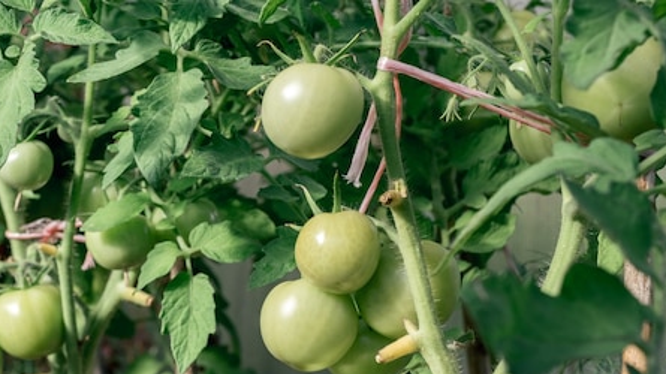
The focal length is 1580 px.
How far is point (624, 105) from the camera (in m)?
0.95
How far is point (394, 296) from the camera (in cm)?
101.6
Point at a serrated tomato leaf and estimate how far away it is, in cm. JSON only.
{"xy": [554, 319], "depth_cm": 77.2}
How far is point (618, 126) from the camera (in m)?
0.96
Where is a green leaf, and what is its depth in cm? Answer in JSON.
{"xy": [557, 166], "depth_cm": 83.7}
